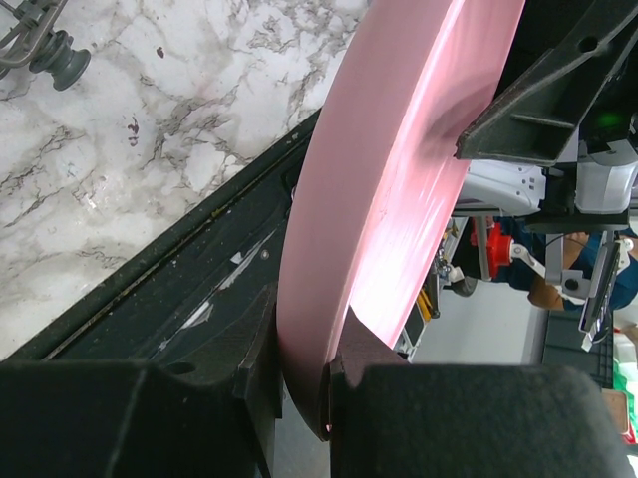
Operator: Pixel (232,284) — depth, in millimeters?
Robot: Roughly 450mm from the viewpoint.
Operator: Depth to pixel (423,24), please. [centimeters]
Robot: Roughly 6.9cm.
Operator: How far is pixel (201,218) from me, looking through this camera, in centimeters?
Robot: Around 41.5cm.
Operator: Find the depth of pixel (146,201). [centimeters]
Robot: About 35.8cm.
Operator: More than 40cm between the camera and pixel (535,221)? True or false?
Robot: true
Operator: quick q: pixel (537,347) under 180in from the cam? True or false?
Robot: true
